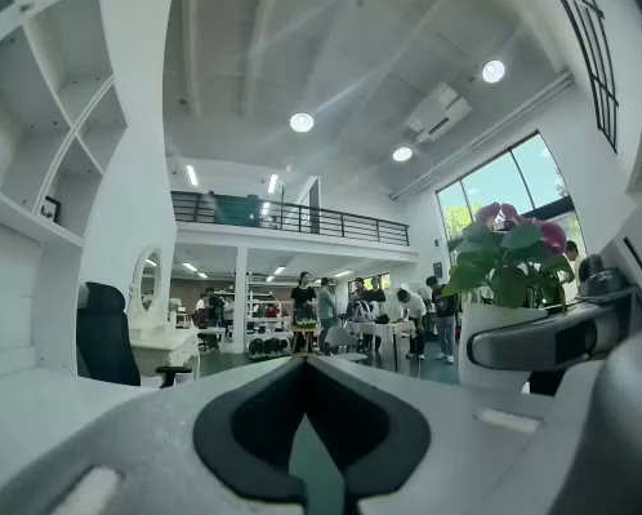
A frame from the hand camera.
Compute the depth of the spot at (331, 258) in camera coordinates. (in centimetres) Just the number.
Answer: 499.5
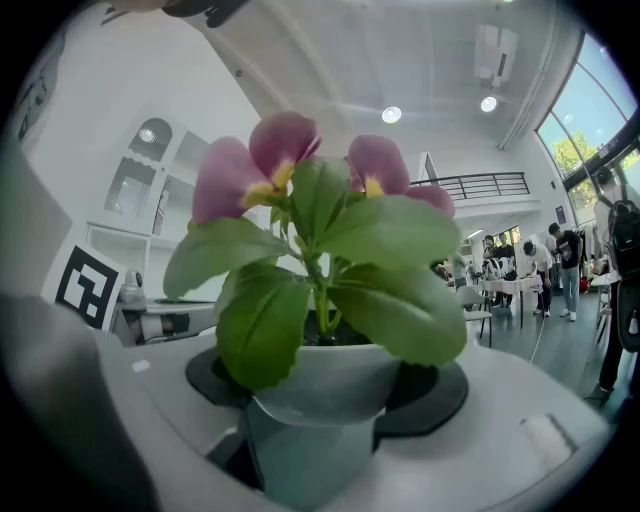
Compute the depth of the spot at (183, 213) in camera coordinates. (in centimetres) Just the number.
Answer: 75.7
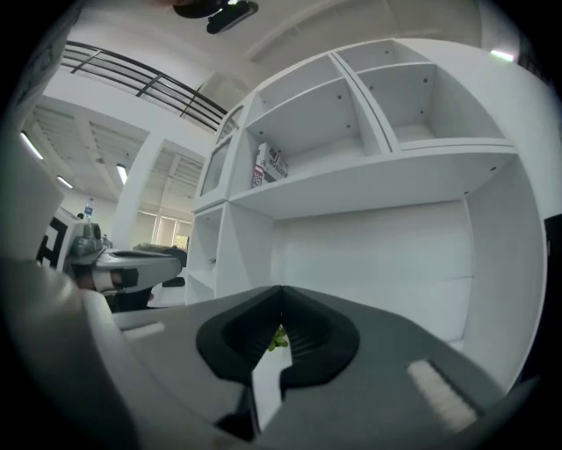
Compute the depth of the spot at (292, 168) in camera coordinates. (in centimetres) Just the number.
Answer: 59.2
